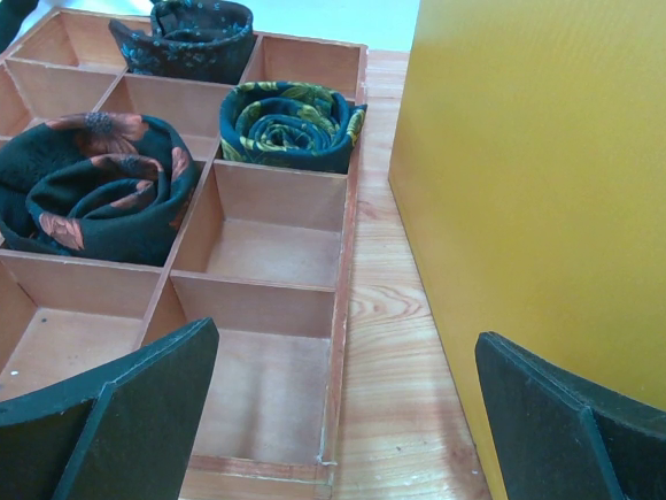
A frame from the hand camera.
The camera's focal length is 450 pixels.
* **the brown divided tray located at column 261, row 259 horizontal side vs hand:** left
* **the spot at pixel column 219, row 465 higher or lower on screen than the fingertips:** lower
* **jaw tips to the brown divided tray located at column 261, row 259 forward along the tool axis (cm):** 10.8
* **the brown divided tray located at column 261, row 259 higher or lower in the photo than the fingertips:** higher
